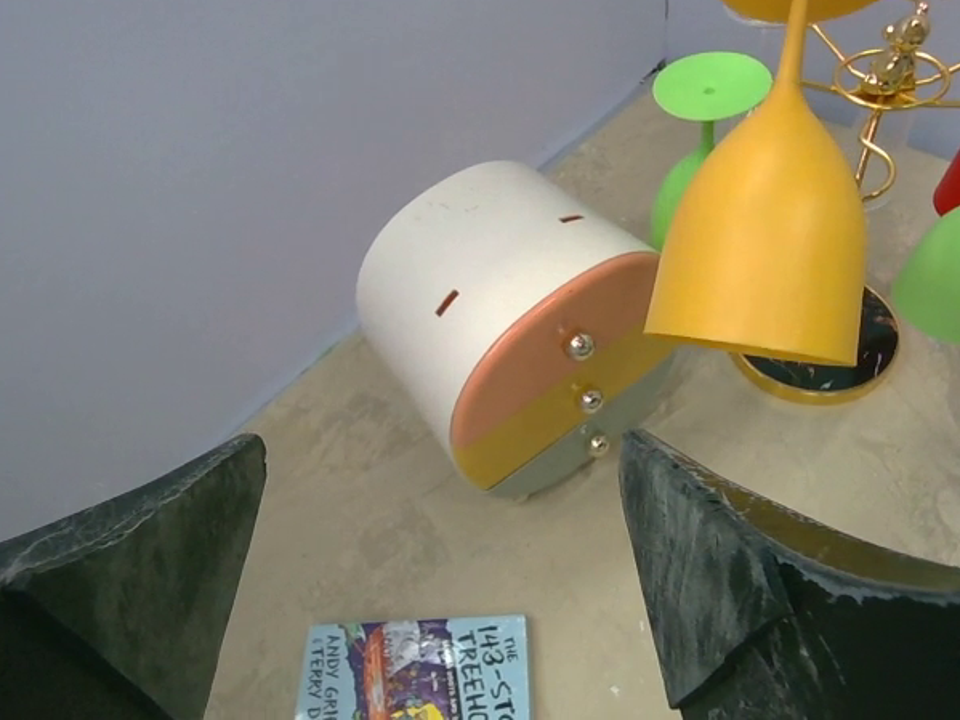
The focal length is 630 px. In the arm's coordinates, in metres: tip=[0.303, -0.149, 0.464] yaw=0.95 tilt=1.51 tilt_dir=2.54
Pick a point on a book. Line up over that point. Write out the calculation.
Book: pixel (425, 667)
Going straight down, the gripper lands at: (592, 715)
Offset right in the image ≈ -0.133 m
Offset up in the image ≈ 0.036 m
Image right, in the arm's axes = (cos(yaw), sin(yaw)) = (cos(0.95), sin(0.95)) = (0.582, 0.813)
Image up, in the arm's axes = (-sin(yaw), cos(yaw)) = (-0.813, 0.582)
Move = offset right × image right + offset up × image up = -0.133 × (0.582, 0.813) + 0.036 × (-0.813, 0.582) = (-0.107, -0.087) m
Target = tip + move = (0.303, -0.149) + (-0.107, -0.087) = (0.196, -0.236) m
Distance to move = √((-0.107)² + (-0.087)²) = 0.138 m
Lined up before the move (within 0.02 m)? 0.138 ≥ 0.02, so no
